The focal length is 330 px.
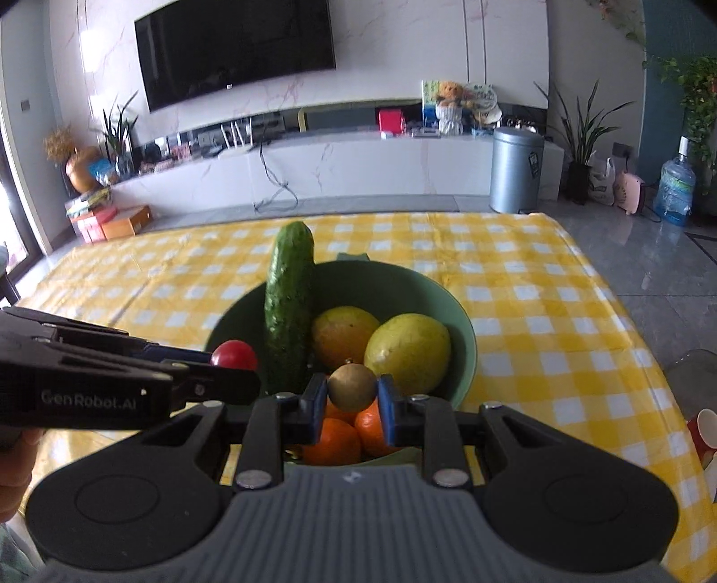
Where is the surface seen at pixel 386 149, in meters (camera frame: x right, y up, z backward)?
(0.162, 0.756, -1.539)

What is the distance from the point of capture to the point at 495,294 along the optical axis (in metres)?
0.370

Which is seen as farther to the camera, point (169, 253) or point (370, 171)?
point (370, 171)

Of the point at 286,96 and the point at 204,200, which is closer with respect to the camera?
the point at 286,96

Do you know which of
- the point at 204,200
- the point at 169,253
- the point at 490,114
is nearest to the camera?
the point at 169,253

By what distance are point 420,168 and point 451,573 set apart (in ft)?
5.684

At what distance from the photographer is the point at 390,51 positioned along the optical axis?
1.404 meters

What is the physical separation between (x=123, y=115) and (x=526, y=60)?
2549mm

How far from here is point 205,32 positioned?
4.172 ft

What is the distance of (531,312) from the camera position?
0.339 m

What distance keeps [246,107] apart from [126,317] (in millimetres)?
1736

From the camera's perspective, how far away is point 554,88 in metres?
1.362

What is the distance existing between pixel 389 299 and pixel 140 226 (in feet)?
6.772

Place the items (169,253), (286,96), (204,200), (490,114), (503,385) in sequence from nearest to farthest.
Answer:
(503,385) → (169,253) → (490,114) → (286,96) → (204,200)

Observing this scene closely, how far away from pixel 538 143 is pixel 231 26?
5.487 ft

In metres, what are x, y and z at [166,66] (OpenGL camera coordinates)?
(-1.109, 1.397, -1.387)

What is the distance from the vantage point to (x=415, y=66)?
144.3 centimetres

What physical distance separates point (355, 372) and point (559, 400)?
0.219 m

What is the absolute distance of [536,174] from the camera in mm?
1281

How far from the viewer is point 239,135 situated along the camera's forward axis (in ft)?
5.644

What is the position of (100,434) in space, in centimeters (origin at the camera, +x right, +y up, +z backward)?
(-26.1, -13.7, -25.3)

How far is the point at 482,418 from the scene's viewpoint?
0.281 ft
